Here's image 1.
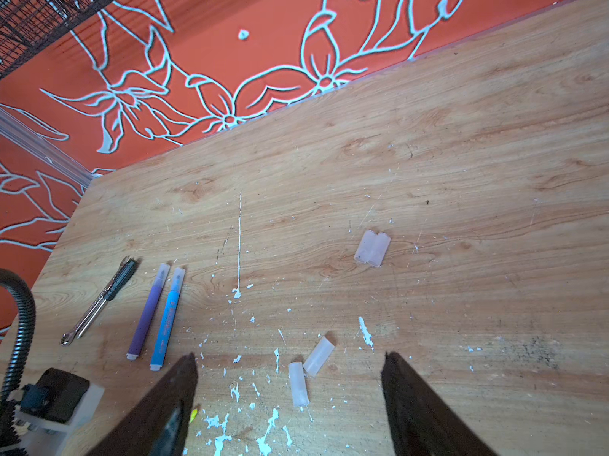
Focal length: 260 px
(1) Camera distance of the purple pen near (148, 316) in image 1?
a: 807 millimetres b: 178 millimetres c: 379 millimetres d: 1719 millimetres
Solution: c
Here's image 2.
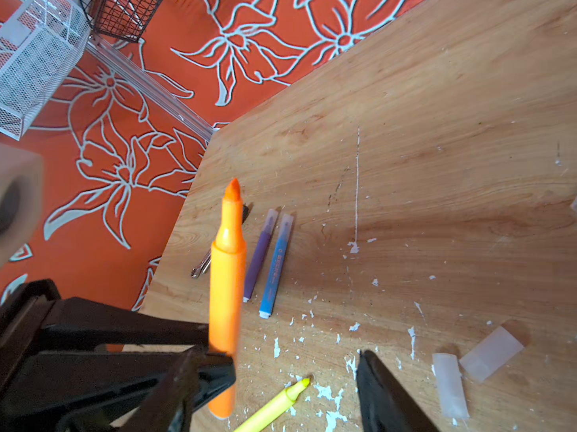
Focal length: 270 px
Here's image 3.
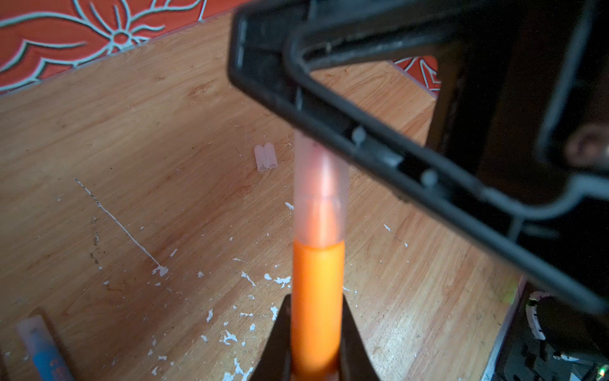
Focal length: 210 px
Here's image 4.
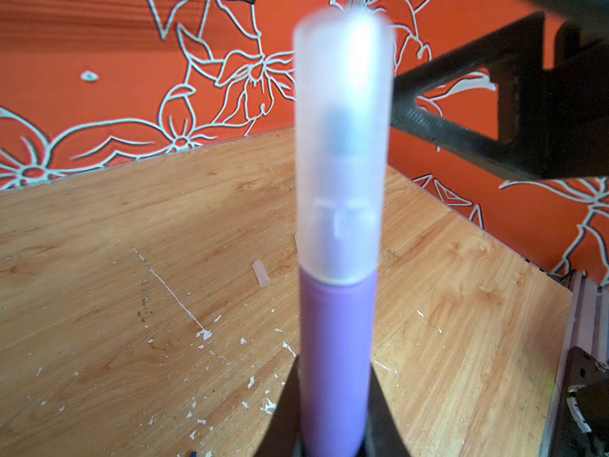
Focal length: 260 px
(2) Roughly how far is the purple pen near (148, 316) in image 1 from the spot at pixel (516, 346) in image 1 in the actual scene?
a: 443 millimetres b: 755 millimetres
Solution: a
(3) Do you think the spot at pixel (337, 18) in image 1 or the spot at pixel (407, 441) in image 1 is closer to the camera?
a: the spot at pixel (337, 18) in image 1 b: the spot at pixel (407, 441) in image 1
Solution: b
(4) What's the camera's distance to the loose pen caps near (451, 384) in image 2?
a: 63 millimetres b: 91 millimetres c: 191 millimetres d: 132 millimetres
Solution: c
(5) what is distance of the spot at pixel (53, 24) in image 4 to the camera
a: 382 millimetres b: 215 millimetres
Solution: a
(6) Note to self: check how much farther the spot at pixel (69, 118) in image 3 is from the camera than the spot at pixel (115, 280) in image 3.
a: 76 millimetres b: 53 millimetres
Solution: a
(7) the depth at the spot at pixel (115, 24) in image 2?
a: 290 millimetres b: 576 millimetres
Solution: b
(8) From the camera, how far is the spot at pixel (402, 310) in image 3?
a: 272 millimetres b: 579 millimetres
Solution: a
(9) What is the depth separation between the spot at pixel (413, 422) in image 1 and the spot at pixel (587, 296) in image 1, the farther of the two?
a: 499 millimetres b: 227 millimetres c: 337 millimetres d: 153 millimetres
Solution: d
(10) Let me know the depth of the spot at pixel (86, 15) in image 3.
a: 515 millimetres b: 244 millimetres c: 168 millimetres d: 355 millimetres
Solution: d
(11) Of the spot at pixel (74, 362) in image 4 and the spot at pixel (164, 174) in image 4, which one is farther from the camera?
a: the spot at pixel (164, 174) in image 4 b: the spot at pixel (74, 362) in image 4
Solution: a
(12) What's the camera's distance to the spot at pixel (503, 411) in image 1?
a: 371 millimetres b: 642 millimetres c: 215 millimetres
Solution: c
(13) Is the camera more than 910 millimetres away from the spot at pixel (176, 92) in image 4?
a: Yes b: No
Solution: b
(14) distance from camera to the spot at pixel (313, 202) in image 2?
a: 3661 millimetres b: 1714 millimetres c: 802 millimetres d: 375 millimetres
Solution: d
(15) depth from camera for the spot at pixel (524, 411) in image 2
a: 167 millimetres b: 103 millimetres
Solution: a
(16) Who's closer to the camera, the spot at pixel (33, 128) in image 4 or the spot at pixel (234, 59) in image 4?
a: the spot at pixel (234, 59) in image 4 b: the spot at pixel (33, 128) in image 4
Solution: b
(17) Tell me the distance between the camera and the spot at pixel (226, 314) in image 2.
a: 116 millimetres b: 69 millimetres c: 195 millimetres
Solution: a
